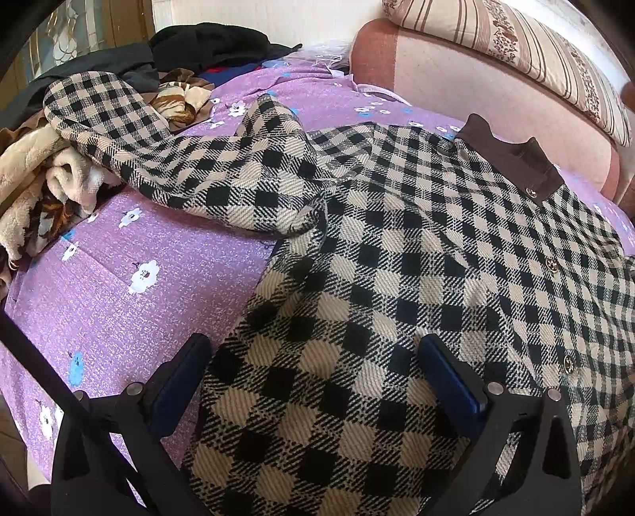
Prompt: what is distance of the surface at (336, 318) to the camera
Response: It's about 4.3 in away.

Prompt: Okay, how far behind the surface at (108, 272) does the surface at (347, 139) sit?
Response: By about 3.4 in.

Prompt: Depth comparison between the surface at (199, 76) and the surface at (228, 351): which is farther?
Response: The farther one is the surface at (199, 76).

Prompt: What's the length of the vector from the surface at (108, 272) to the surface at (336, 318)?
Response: Roughly 6.5 in in a straight line.

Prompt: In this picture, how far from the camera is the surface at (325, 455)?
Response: I'd estimate 2.9 in.

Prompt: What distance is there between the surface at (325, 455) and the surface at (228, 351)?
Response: It's about 2.3 in.

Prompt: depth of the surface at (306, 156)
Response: I'd say 6.4 in.

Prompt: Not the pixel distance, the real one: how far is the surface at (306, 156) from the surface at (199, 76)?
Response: Roughly 18.5 in.

